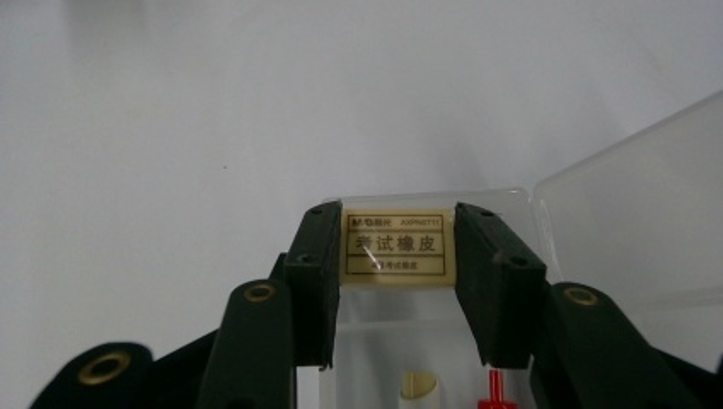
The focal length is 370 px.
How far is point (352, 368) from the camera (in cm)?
12.7
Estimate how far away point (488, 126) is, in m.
0.16
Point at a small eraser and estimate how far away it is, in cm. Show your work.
Position in the image: (398, 241)
Opposite edges: (397, 208), (397, 285)
Apparent span = 285 - 208 = 77 px
Actual span ≈ 1.8 cm
Depth = focal length * actual span / apparent span = 370 * 1.8 / 77 = 8.6 cm
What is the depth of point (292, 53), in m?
0.18
